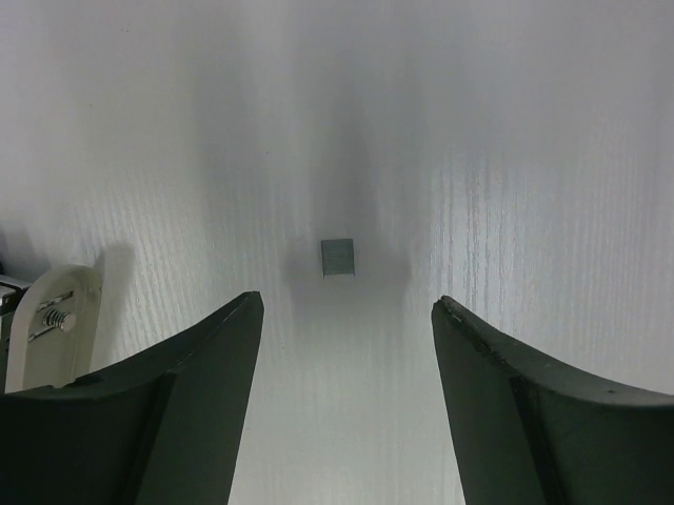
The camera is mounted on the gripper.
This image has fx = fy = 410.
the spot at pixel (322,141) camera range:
15.5 cm
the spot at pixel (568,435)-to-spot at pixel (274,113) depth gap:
9.5 cm
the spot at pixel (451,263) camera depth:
16.7 cm
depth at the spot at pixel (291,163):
15.7 cm
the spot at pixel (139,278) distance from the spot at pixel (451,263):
12.7 cm
